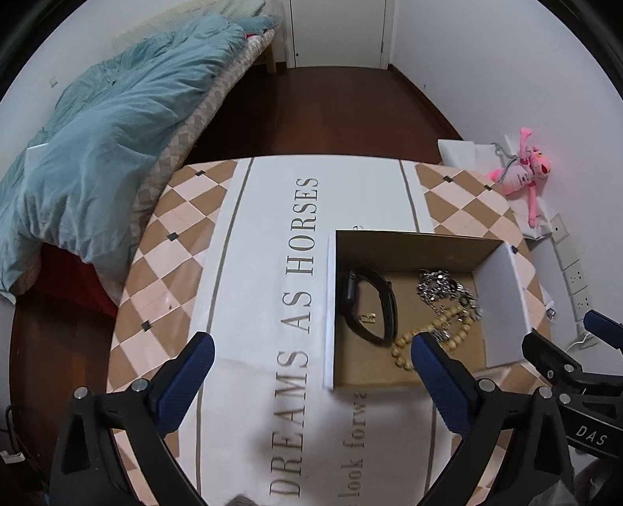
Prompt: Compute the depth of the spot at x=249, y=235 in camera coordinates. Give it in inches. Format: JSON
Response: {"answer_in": 10.9}

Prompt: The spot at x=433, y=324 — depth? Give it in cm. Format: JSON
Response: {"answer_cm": 21.1}

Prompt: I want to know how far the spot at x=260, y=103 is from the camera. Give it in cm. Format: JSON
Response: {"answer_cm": 134.3}

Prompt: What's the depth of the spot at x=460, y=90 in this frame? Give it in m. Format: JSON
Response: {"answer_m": 0.881}

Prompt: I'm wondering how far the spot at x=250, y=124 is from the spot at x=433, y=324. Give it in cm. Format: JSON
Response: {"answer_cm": 134.8}

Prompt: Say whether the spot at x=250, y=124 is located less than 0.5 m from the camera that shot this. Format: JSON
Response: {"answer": false}

